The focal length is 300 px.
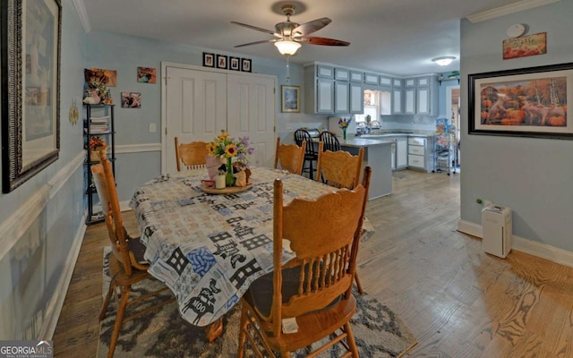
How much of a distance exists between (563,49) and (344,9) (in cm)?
186

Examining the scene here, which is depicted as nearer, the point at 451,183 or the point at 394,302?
the point at 394,302

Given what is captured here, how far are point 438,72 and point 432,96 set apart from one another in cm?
51

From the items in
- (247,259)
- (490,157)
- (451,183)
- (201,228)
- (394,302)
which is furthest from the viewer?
(451,183)

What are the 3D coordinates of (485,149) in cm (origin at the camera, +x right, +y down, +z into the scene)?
(199, -29, 303)

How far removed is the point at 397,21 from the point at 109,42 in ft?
11.3

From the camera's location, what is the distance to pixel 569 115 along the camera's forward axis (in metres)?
2.46

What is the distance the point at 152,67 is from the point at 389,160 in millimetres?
3728

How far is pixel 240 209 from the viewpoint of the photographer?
5.23 ft

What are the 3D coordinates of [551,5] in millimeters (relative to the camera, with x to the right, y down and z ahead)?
(2214, -1450, 2533)

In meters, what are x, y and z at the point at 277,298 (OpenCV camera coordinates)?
(-0.03, 0.41, 1.04)

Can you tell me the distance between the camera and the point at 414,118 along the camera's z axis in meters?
7.70

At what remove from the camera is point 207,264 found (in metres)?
1.09

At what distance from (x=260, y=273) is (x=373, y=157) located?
3.80 metres

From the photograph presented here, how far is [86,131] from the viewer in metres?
3.54

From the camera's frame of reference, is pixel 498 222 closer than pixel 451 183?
Yes

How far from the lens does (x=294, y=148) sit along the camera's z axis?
2848mm

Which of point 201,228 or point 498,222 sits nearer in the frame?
point 201,228

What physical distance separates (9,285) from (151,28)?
3.27m

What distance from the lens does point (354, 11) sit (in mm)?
2990

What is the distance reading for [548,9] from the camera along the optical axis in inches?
100

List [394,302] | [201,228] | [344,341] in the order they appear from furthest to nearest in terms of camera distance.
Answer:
[394,302] → [344,341] → [201,228]

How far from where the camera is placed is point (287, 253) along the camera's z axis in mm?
1119
